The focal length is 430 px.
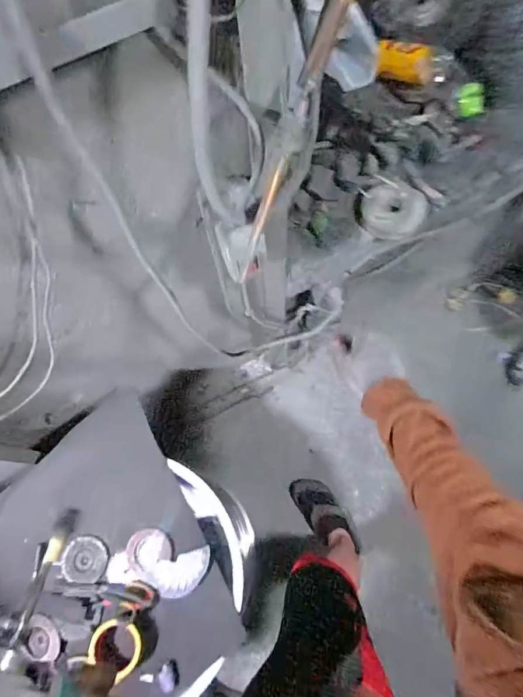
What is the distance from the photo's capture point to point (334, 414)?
4.170 feet

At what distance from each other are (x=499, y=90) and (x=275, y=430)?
37.94 inches

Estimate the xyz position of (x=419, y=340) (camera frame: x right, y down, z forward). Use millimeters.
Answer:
(520, -26, 1417)

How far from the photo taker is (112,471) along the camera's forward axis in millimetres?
893

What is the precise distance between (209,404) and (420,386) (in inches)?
27.97

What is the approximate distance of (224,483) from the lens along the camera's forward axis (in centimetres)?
124.9

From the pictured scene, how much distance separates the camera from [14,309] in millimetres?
634

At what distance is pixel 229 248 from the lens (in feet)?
1.848

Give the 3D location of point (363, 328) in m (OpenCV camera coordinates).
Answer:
(0.346, -0.068, 1.461)

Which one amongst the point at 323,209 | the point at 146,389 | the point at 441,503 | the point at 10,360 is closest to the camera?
the point at 441,503

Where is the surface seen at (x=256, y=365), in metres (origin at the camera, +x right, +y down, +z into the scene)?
(-0.015, 0.051, 1.277)

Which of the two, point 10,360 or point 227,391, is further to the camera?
point 227,391

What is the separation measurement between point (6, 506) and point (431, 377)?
123.5cm

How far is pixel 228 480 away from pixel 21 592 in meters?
0.579

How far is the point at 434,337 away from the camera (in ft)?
4.581

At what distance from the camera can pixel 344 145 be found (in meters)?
0.767

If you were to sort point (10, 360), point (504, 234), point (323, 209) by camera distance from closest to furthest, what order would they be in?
point (10, 360)
point (323, 209)
point (504, 234)

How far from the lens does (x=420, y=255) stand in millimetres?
1330

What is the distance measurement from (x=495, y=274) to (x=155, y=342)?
0.990 metres

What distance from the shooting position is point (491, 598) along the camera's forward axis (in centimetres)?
31.4

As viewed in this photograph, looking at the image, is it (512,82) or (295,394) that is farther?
(295,394)

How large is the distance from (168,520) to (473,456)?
3.308 feet

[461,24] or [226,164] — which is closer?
[226,164]
